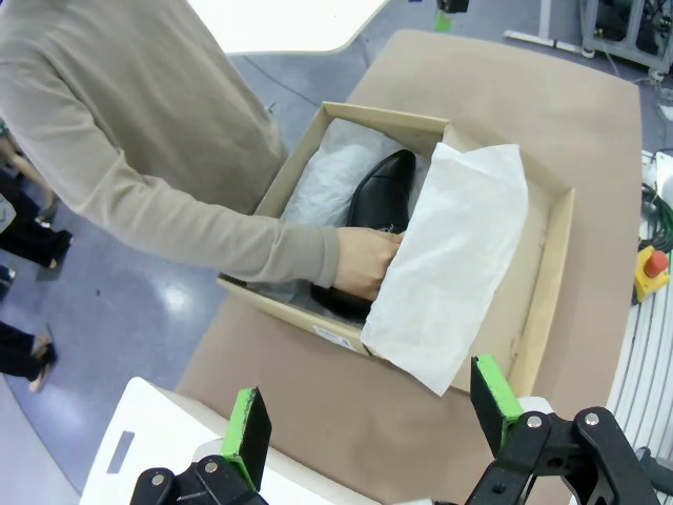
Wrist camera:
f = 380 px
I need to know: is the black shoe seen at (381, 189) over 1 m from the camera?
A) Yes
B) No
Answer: B
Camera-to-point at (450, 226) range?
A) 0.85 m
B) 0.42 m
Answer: B
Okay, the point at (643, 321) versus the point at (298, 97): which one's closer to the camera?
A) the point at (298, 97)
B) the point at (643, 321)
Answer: B
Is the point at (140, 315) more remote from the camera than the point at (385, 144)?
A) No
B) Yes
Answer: B
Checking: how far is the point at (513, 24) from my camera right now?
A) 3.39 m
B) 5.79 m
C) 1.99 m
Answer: C
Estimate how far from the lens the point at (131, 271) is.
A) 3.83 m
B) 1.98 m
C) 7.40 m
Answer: B
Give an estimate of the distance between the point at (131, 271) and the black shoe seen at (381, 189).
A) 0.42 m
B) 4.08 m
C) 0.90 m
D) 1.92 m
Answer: D
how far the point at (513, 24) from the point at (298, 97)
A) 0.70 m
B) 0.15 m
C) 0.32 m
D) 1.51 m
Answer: D
